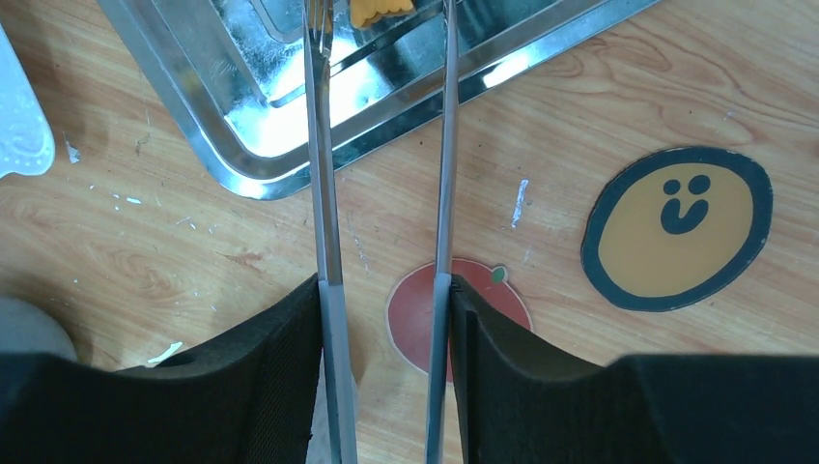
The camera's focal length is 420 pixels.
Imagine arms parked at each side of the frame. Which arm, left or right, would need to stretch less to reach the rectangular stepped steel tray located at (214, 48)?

left

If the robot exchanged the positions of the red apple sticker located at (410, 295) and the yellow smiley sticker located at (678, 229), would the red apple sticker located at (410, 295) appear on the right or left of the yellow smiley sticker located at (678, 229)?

right

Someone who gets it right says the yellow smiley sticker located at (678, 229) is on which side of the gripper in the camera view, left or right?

right

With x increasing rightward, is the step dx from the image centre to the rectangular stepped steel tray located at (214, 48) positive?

no

